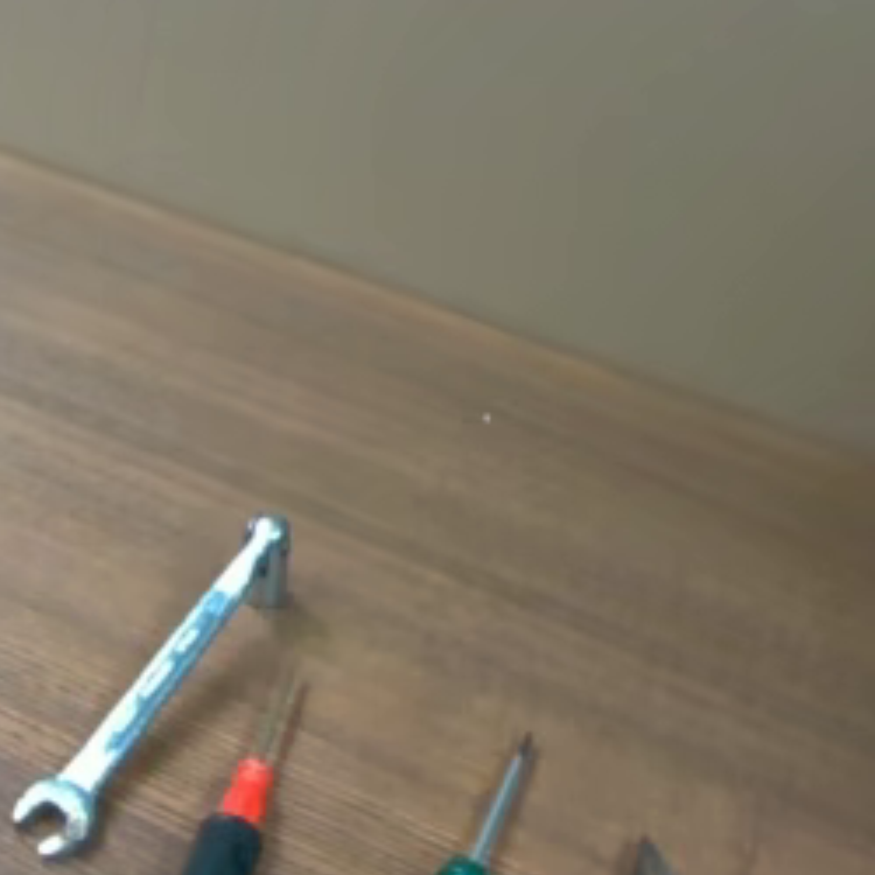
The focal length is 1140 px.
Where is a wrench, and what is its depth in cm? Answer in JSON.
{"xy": [61, 799], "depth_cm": 29.3}
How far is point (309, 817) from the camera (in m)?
0.317
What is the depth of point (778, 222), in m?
0.591
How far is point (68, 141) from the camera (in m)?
0.686
